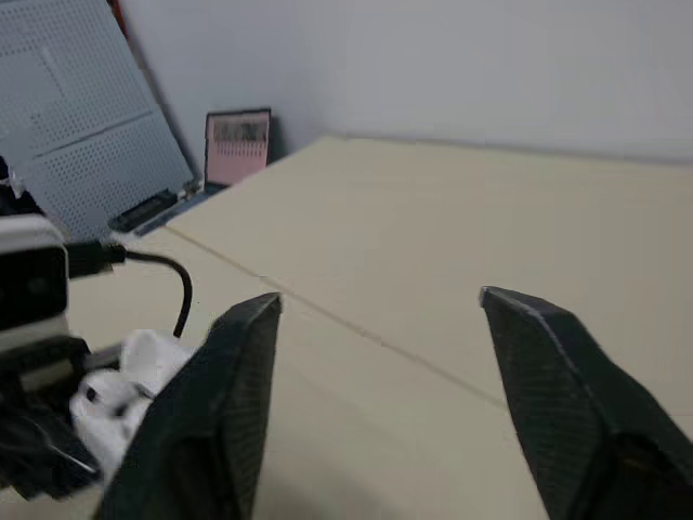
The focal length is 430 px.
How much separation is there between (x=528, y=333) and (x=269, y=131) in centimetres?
103.5

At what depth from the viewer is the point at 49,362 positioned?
0.616ft

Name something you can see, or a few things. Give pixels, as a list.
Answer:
- case [130, 380]

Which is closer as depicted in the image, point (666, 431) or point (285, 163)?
point (666, 431)

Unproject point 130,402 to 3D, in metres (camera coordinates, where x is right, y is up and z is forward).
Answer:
(-0.087, -0.056, 0.169)

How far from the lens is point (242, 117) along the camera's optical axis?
110.0 cm

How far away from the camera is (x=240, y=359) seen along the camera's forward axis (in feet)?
0.224

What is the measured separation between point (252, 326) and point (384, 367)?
0.291 metres

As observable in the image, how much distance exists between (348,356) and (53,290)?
0.237 m

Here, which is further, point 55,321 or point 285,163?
point 285,163

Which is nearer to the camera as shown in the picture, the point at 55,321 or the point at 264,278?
the point at 55,321

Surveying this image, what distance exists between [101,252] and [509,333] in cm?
20.7

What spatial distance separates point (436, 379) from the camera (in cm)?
32.9

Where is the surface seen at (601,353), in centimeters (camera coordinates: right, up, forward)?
(4.1, -1.4, 6.7)

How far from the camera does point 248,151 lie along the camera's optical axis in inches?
43.00

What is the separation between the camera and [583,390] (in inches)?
2.43

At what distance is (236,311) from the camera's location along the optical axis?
85 millimetres

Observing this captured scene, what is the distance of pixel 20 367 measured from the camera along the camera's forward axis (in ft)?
0.588
